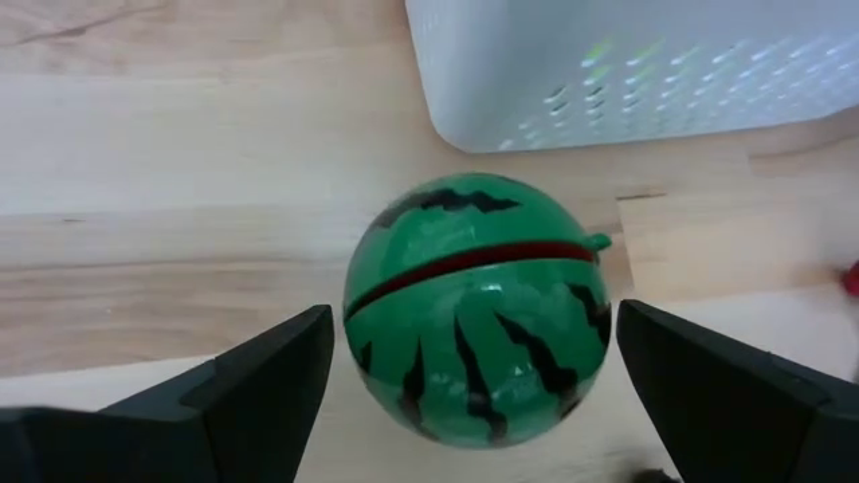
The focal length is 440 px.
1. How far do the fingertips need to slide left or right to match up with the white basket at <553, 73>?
1.5 centimetres right
